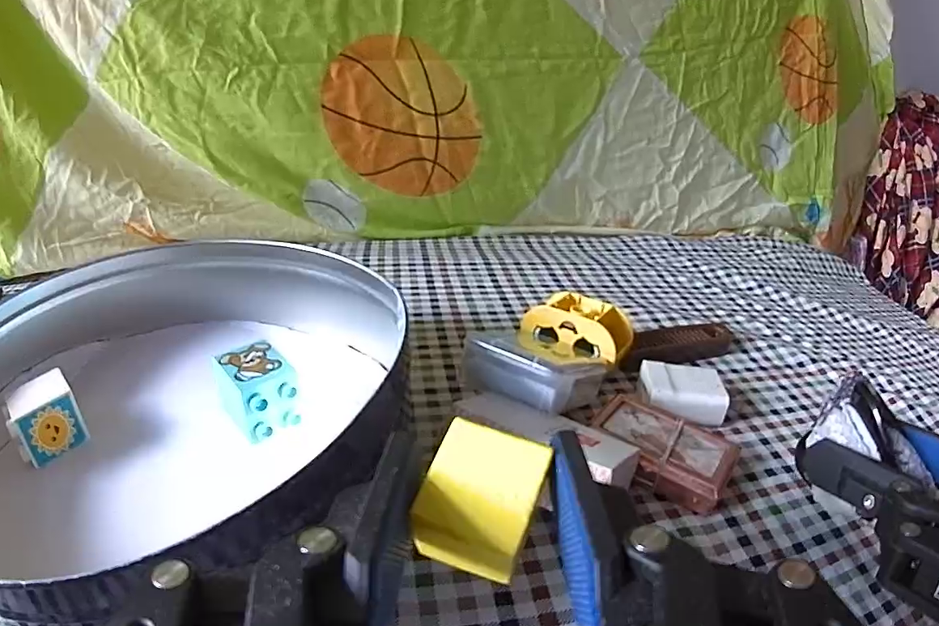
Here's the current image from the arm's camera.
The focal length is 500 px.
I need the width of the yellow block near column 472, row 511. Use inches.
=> 1.0 in
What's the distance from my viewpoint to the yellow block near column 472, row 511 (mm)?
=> 101 mm
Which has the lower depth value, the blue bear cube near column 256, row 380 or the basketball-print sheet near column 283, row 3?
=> the blue bear cube
